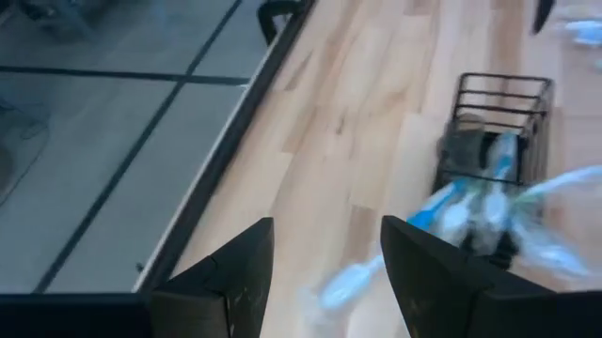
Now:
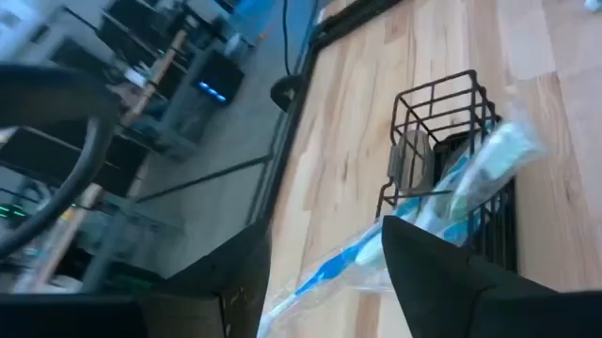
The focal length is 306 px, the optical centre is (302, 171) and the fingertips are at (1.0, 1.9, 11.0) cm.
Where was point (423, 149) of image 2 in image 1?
[477, 136]
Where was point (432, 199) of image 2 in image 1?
[497, 185]
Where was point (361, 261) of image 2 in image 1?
[452, 227]
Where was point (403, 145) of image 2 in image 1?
[453, 125]
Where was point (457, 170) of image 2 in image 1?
[508, 165]
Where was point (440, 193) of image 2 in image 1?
[506, 183]
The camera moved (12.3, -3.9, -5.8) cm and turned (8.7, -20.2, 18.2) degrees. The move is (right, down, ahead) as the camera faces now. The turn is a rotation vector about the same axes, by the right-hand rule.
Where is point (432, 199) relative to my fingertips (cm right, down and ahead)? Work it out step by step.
Match in image 1: (497, 185)
Lens distortion: small
Without the rotation = (497, 185) rotated by (-8.7, 20.2, -18.2) degrees = (703, 138)
Parallax in x = 703 - 432 = 271 px
Pixels from centre = 703 - 302 = 401 px
Depth = (focal length · move right - pixels from centre · move ahead) / parallax = (306 · 12.3 - 401 · (-5.8)) / 271 = (3763.8 - (-2325.8)) / 271 = 6089.6 / 271 = 22.5 cm
Right of the camera = (x - centre x) · depth / focal length = (432 - 302) · 22.5 / 306 = 9.6 cm
Down from the camera = (y - centre y) · depth / focal length = (199 - 171) · 22.5 / 306 = 2.1 cm
Offset = (right, down, depth) - fingertips = (9.6, 2.1, 22.5) - (1.0, 1.9, 11.0) = (8.6, 0.2, 11.5) cm
Between the fingers? no
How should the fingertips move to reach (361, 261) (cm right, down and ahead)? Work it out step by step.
Match in image 1: (452, 227)
Lens distortion: small
Without the rotation = (452, 227) rotated by (-8.7, 20.2, -18.2) degrees = (654, 213)
Parallax in x = 654 - 361 = 293 px
Pixels from centre = 654 - 302 = 352 px
Depth = (focal length · move right - pixels from centre · move ahead) / parallax = (306 · 12.3 - 352 · (-5.8)) / 293 = (3763.8 - (-2041.6)) / 293 = 5805.4 / 293 = 19.8 cm
Right of the camera = (x - centre x) · depth / focal length = (361 - 302) · 19.8 / 306 = 3.8 cm
Down from the camera = (y - centre y) · depth / focal length = (261 - 171) · 19.8 / 306 = 5.8 cm
Offset = (right, down, depth) - fingertips = (3.8, 5.8, 19.8) - (1.0, 1.9, 11.0) = (2.8, 3.9, 8.8) cm
Between the fingers? no
